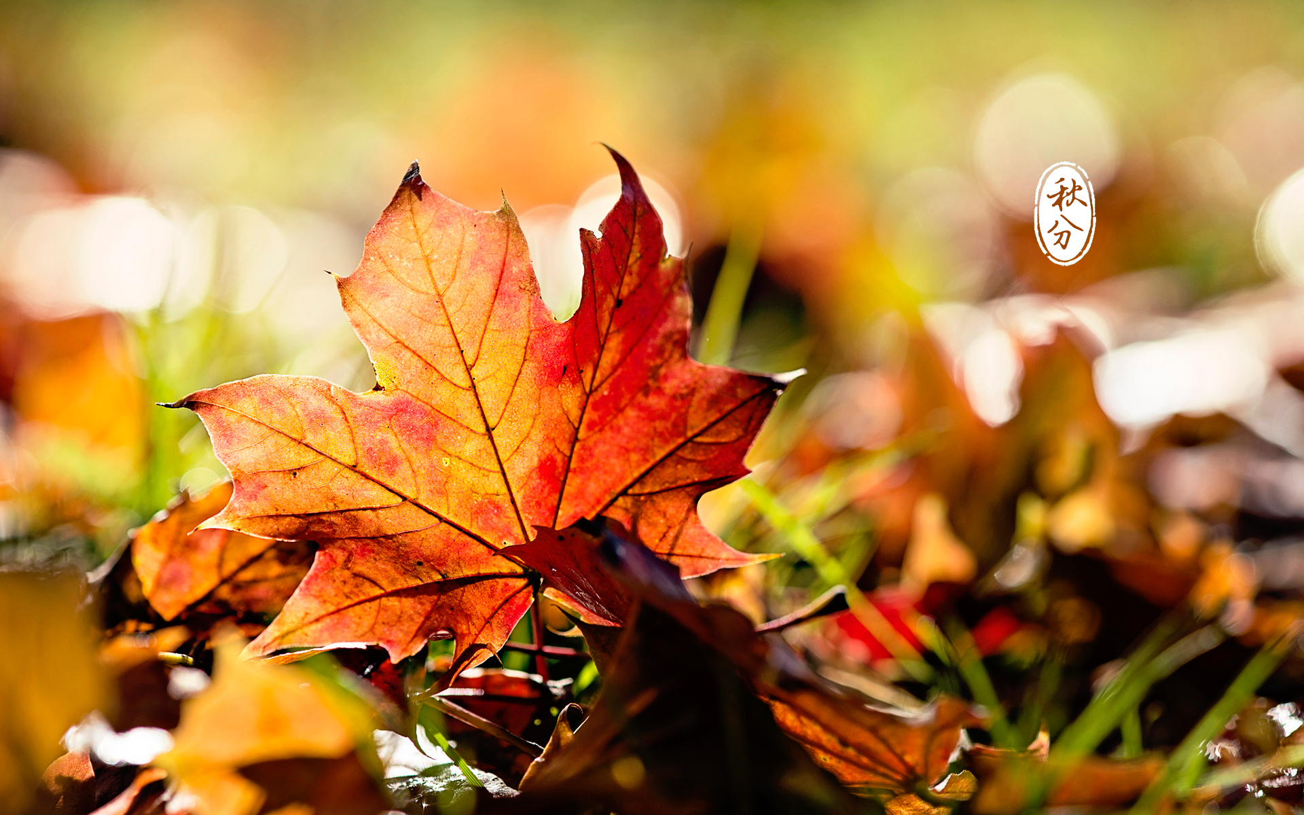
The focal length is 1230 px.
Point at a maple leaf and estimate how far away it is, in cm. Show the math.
Pixel: (484, 428)
Edge pixels: (208, 521), (687, 329)
Apparent span = √((687 - 208)² + (521 - 329)²) = 516 px
True span ≈ 9.1 cm
Depth = focal length × true span / apparent span = 1230 × 9.1 / 516 = 21.7 cm
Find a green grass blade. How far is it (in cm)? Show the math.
Pixel: (835, 576)
Edge pixels: (746, 480), (926, 678)
Apparent span = √((926 - 746)² + (678 - 480)²) = 268 px
True span ≈ 6.2 cm
Depth = focal length × true span / apparent span = 1230 × 6.2 / 268 = 28.5 cm
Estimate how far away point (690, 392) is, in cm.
21.5
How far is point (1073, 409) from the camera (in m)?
0.363
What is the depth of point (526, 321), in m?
0.214
